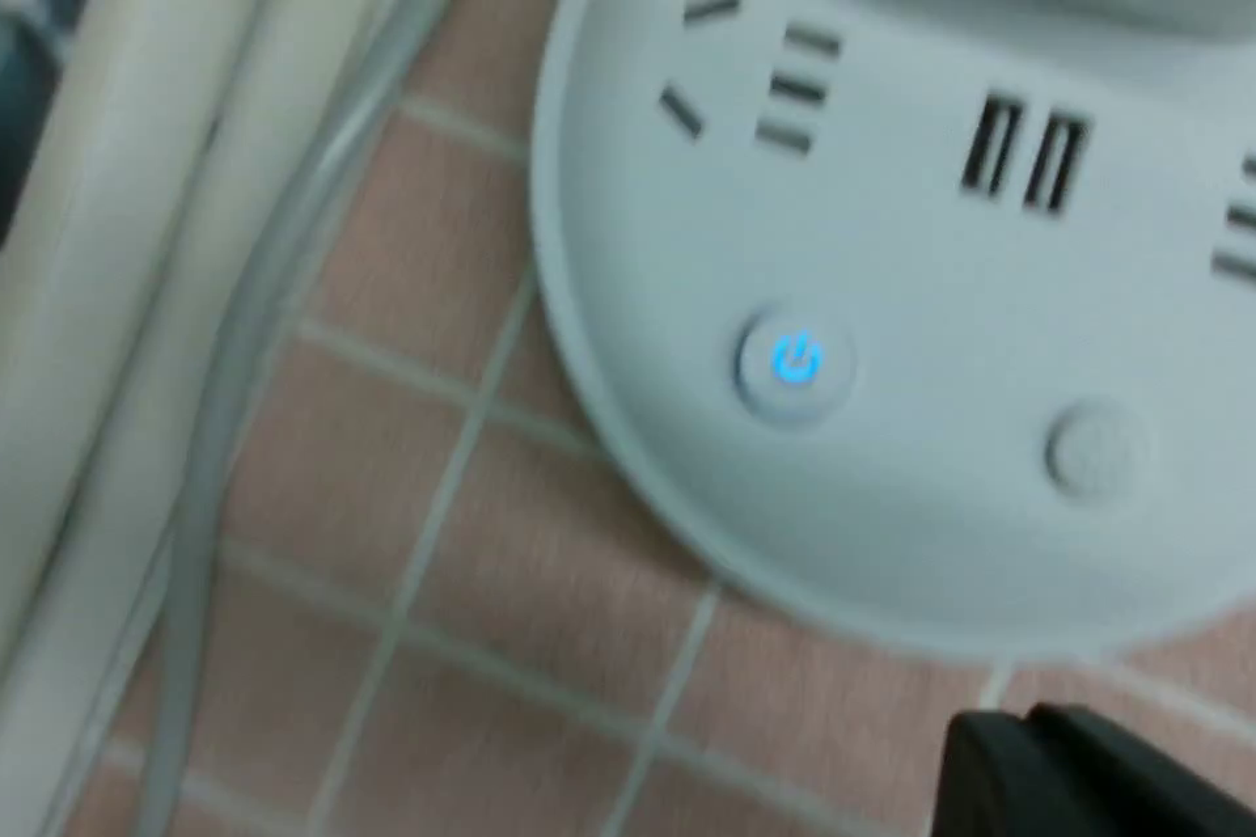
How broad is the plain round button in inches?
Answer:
0.5
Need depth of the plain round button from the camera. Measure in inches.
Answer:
6.5
